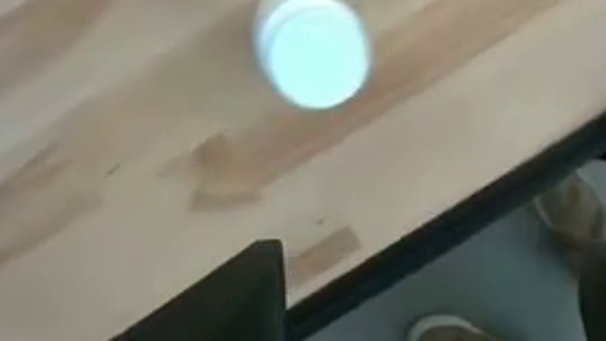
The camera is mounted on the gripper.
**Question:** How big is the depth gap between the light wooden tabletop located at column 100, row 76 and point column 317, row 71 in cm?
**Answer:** Roughly 5.9 centimetres farther from the camera.

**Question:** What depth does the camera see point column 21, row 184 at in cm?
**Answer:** It's roughly 33.1 centimetres from the lens.

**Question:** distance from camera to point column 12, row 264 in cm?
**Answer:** 34.4 centimetres or so.

